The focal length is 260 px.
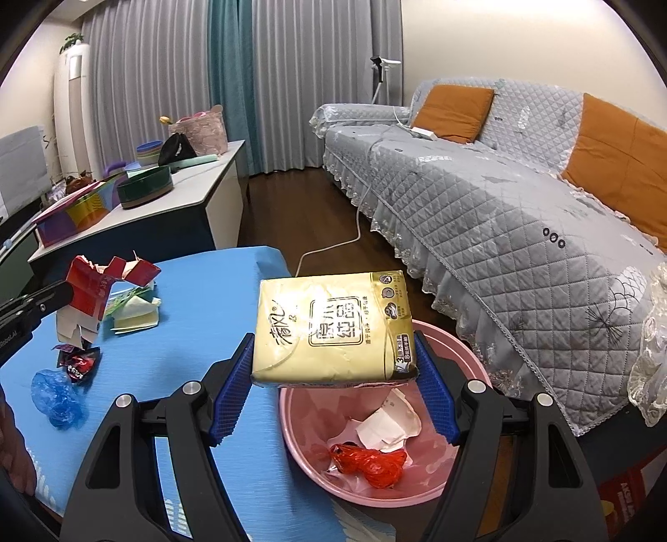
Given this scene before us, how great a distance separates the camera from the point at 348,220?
1.272m

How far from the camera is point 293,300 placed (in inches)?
4.54

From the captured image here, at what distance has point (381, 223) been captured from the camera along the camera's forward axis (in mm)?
928

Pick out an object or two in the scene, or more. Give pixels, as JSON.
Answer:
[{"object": "red carton", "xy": [625, 496]}]

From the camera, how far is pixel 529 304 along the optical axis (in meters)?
0.349

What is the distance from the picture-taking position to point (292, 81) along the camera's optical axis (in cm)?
167.2

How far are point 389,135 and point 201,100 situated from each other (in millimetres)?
1655

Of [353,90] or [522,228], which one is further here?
[353,90]

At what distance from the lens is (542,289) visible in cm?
31.6

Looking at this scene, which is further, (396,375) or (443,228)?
(443,228)

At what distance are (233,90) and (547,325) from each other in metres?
2.308

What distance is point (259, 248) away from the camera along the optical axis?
18.00 inches

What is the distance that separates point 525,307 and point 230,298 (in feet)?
1.595

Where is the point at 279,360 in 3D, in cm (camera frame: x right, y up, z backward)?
(-2.2, -3.5, -9.9)

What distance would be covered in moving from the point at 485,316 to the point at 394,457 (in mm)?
337

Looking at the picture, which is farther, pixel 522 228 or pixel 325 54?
pixel 325 54

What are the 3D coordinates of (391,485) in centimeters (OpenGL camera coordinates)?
(9.7, -35.6, -31.2)

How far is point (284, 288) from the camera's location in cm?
12.0
